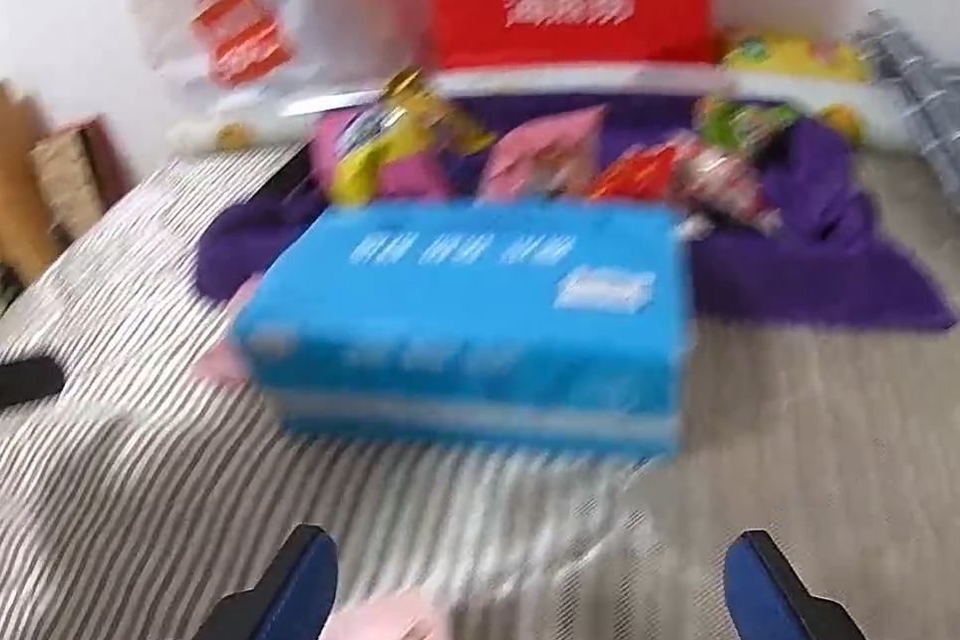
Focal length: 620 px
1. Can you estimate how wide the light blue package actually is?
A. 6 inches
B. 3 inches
B. 3 inches
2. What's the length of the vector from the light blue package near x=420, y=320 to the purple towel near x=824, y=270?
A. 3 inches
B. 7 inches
B. 7 inches
